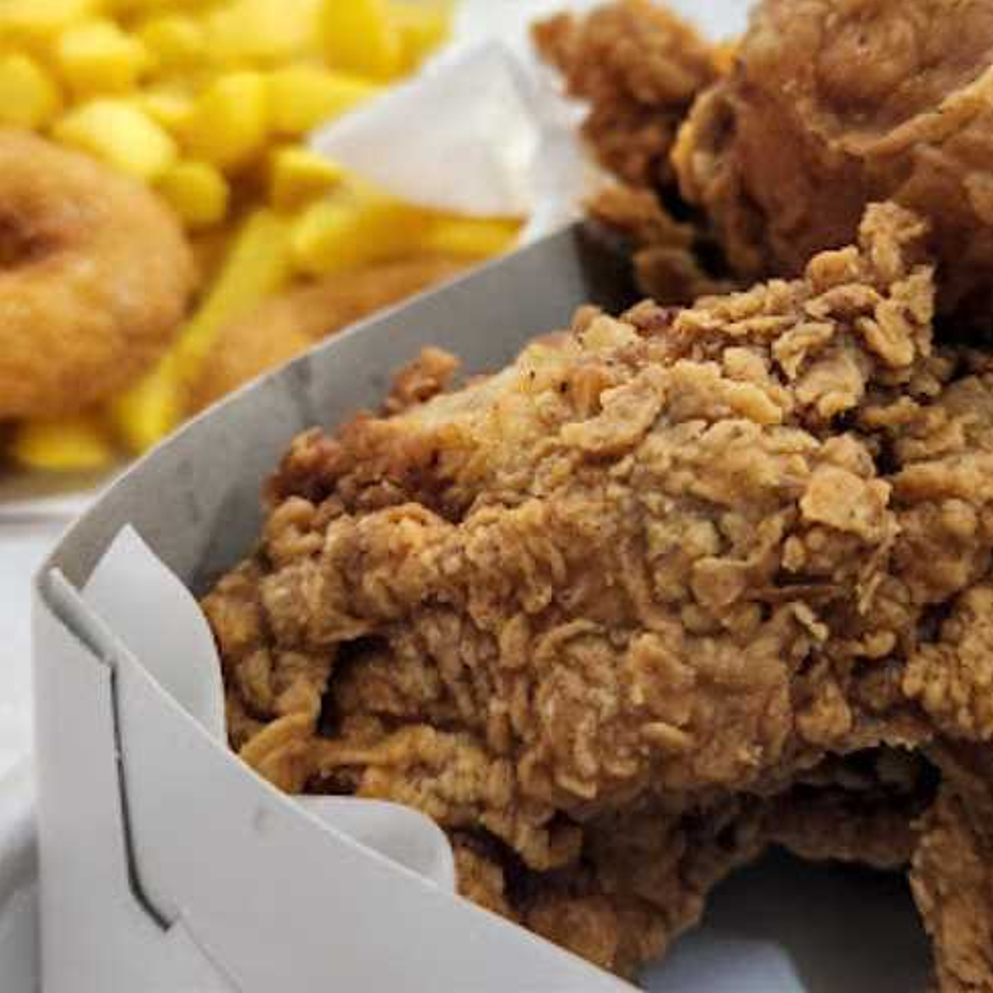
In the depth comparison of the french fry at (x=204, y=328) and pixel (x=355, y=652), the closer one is pixel (x=355, y=652).
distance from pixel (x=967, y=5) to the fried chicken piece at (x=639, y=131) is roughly 72mm
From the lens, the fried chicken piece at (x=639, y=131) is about 361mm away.
